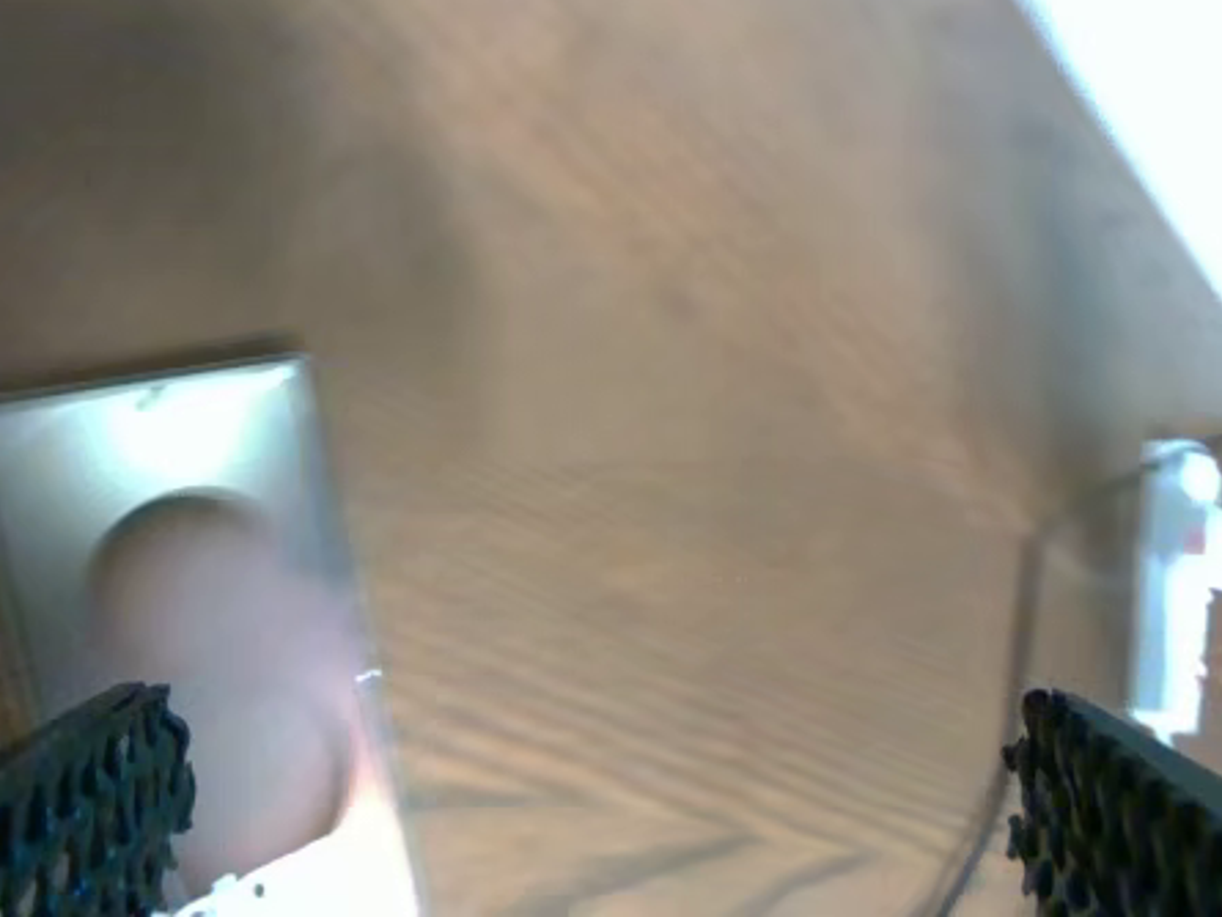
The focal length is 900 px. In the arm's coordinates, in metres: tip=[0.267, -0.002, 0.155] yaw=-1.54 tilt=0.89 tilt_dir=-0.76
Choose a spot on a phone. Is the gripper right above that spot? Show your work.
Phone: pixel (152, 509)
Going straight down, the gripper lands at: (163, 617)
Gap right in the picture ≈ -0.005 m
Gap up in the picture ≈ 0.027 m
Picture right, in the arm's axes = (cos(yaw), sin(yaw)) = (cos(-1.54), sin(-1.54)) = (0.031, -1.000)
Picture up, in the arm's axes = (-sin(yaw), cos(yaw)) = (1.000, 0.031)
Move = gap right * picture right + gap up * picture up = -0.005 * (0.031, -1.000) + 0.027 * (1.000, 0.031) = (0.027, 0.006) m
Goal = tip + move = (0.267, -0.002) + (0.027, 0.006) = (0.294, 0.004) m
Distance to move = sqrt(0.027^2 + 0.006^2) = 0.028 m
Lined up (within 0.02 m)? 0.028 >= 0.02, so no
